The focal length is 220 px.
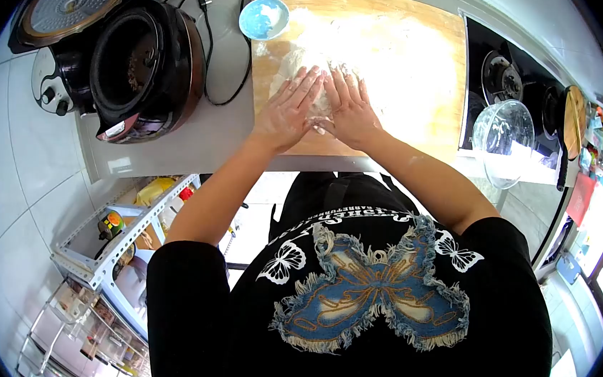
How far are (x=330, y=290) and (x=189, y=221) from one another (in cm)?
25.3

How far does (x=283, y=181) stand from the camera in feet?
4.760

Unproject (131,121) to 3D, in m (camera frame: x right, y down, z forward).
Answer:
(-0.300, -0.123, 0.291)

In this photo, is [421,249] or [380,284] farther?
[421,249]

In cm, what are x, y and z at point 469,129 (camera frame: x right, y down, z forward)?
(51.2, -18.6, 50.7)

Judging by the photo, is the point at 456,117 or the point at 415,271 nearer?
the point at 415,271

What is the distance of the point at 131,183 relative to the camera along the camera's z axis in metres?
0.788

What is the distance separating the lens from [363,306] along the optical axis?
0.530 ft

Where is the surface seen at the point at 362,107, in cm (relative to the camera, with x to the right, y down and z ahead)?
(12.0, -16.2, 40.6)

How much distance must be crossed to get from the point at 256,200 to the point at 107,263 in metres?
1.129

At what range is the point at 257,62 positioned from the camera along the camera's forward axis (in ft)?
1.515

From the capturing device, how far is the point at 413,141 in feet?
1.700

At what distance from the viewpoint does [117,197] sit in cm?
70.1

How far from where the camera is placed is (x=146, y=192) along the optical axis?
698 mm

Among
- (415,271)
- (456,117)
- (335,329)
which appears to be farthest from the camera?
(456,117)

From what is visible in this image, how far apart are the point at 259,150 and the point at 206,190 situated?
0.114m

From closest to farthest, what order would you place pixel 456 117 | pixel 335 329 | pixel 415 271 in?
pixel 335 329
pixel 415 271
pixel 456 117

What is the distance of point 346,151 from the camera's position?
0.558 m

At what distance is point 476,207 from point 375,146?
20.3cm

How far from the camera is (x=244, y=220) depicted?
1.594 metres

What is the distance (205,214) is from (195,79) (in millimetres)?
288

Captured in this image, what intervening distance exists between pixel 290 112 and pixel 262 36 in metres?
0.226

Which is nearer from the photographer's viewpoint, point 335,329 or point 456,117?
point 335,329
